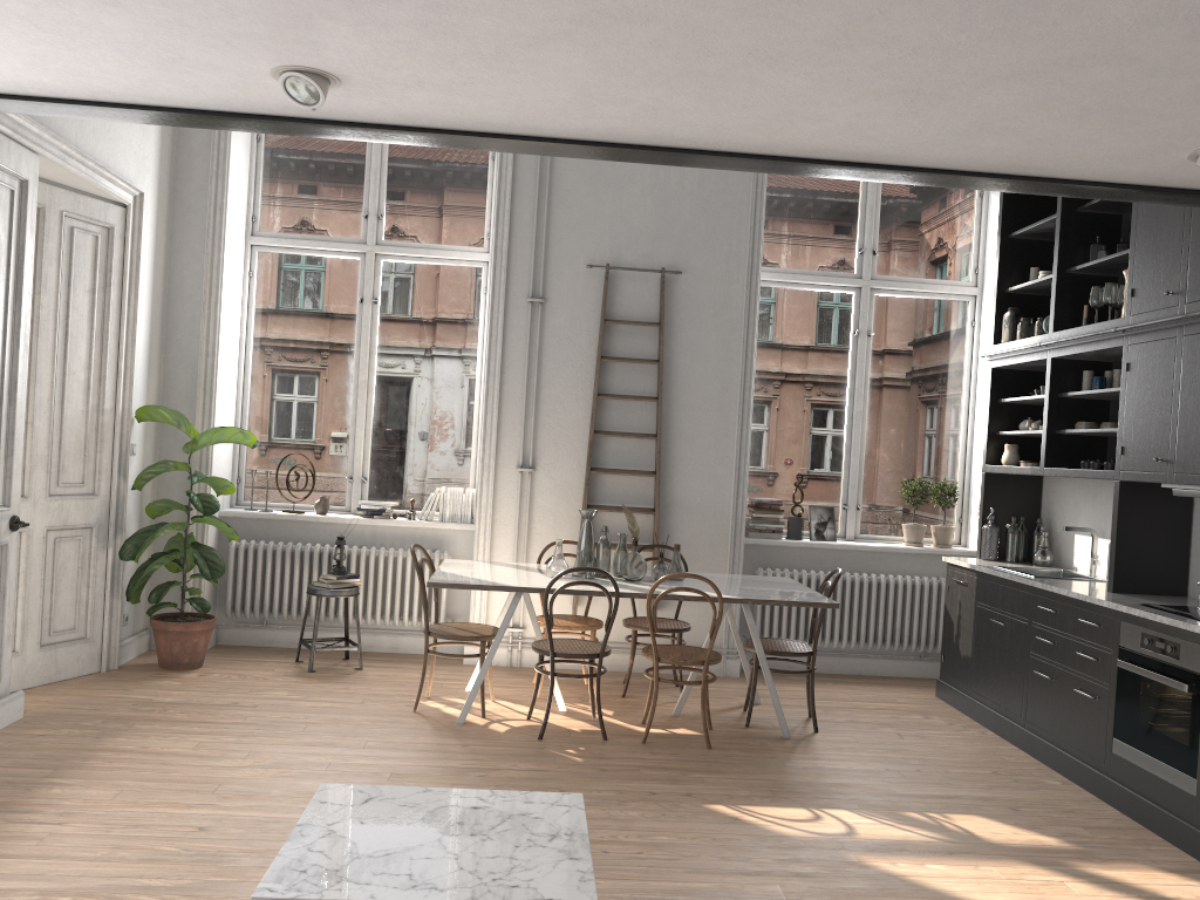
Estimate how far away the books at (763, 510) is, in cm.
759.2
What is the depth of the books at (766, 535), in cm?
758.1
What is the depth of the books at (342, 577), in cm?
685.8
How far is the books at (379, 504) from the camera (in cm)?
741.6
